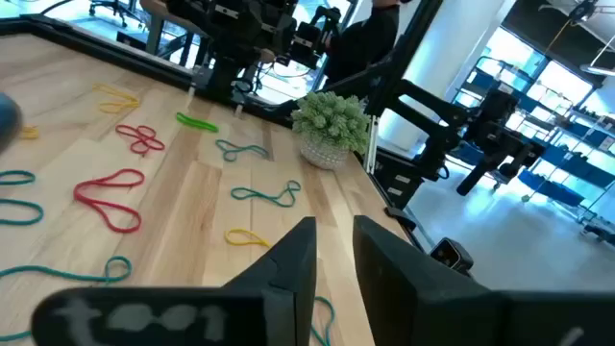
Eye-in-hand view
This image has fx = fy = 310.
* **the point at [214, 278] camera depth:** 0.288m
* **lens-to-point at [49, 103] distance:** 0.411m
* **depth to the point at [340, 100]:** 0.563m
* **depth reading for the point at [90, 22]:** 2.870m
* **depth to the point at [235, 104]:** 0.699m
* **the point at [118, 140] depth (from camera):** 0.406m
